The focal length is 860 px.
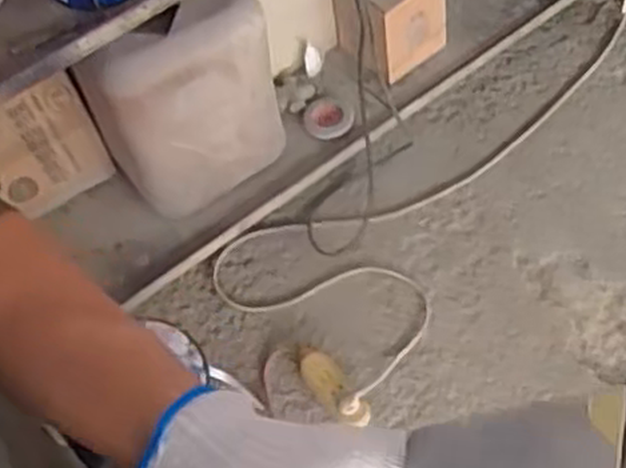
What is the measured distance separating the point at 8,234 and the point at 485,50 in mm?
1417

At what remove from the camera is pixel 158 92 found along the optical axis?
1.241 metres

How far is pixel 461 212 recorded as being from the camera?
1687 mm

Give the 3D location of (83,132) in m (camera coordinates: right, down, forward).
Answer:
(-0.386, -0.173, 1.489)

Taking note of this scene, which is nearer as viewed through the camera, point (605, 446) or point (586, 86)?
point (605, 446)

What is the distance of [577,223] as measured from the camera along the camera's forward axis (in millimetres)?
1672

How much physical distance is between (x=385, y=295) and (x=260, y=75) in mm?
491

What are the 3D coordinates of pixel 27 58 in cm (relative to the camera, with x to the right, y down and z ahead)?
(-33.2, -20.7, 102.9)

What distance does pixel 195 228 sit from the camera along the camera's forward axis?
159.3 centimetres

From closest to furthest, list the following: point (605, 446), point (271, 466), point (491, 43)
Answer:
1. point (605, 446)
2. point (271, 466)
3. point (491, 43)

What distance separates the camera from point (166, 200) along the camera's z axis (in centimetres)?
148.1

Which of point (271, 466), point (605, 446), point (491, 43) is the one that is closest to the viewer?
point (605, 446)

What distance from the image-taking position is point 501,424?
0.298 metres

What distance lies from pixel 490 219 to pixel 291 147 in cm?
41.6

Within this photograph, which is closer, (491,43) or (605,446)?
(605,446)

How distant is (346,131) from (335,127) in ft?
0.083

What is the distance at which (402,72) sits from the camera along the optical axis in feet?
5.519

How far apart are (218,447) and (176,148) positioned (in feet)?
3.479

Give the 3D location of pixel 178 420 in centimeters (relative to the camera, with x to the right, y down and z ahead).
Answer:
(-5.0, 7.0, 33.2)

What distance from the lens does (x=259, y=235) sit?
5.370ft

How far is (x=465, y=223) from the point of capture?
1680 millimetres

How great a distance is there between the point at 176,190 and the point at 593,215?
2.657 ft

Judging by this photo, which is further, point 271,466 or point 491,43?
point 491,43
